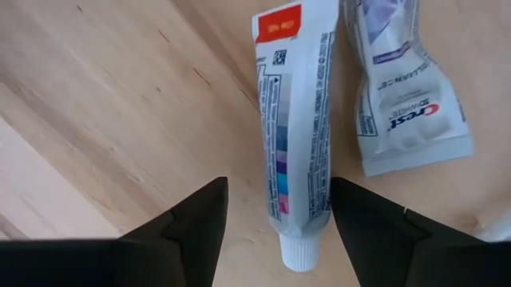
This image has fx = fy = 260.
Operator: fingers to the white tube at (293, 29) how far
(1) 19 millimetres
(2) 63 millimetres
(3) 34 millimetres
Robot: 2
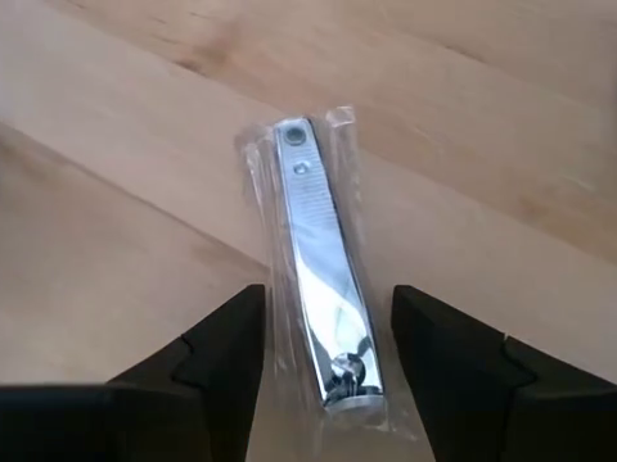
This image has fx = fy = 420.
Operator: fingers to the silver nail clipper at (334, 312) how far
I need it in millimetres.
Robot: 4 millimetres.
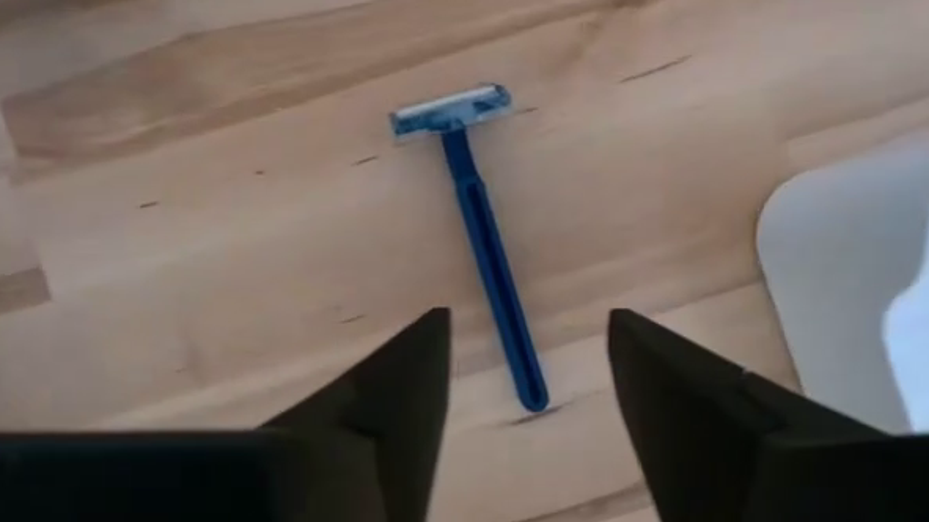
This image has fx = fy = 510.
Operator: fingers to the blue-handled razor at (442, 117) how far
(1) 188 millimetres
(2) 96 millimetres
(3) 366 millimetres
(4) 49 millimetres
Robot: 2
